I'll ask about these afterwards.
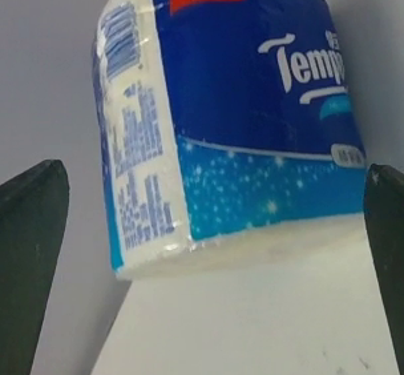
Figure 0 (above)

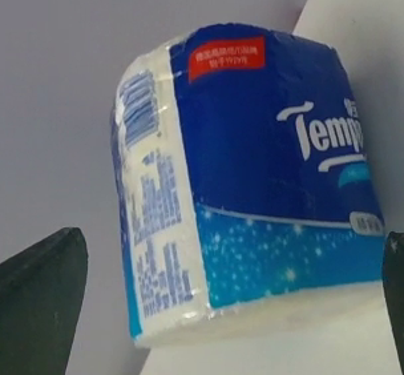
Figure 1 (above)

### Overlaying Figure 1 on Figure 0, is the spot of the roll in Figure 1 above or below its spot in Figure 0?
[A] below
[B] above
A

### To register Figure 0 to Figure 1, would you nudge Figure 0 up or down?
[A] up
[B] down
B

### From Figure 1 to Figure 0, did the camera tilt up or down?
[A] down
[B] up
A

